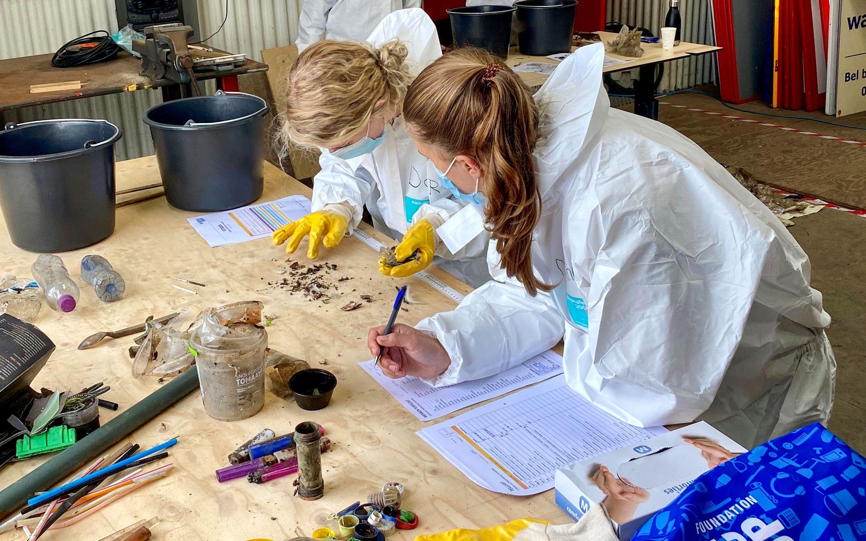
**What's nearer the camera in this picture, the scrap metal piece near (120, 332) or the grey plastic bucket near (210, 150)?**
scrap metal piece

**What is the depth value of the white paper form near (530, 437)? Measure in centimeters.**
173

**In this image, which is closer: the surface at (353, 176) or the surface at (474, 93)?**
surface at (474, 93)

